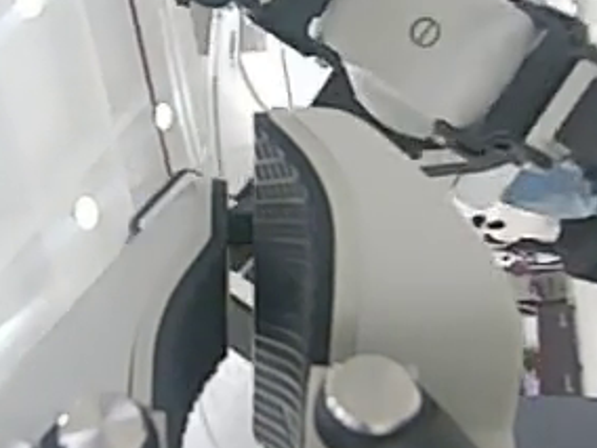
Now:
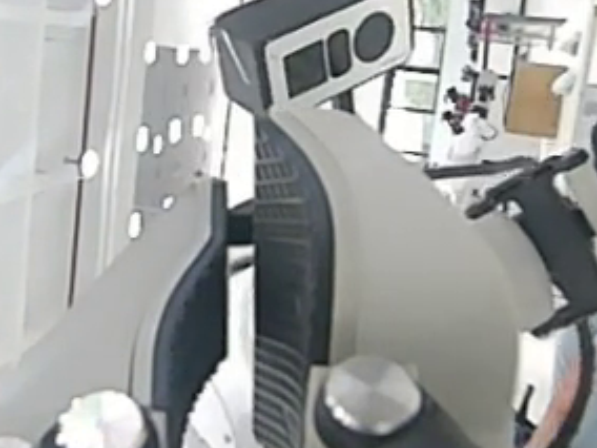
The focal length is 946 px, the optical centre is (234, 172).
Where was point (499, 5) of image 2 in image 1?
out of view
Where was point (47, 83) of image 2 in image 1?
out of view
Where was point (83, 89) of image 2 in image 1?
out of view
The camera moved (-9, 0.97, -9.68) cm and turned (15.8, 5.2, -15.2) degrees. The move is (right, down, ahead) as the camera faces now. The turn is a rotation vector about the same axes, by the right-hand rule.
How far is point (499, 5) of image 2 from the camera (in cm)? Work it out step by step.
In image 1: out of view, so can't triangulate
Depth by eye ≈ 732.6 cm
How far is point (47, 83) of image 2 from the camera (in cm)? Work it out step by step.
In image 1: out of view, so can't triangulate
Depth by eye ≈ 730.4 cm
